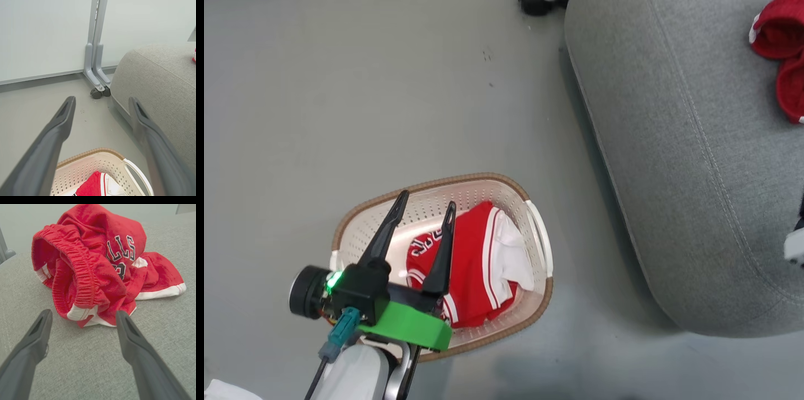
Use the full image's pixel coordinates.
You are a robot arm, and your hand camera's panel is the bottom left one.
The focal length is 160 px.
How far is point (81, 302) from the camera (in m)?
0.146
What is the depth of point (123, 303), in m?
0.189
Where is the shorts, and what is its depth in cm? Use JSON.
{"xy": [94, 260], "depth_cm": 15.4}
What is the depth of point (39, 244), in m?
0.206
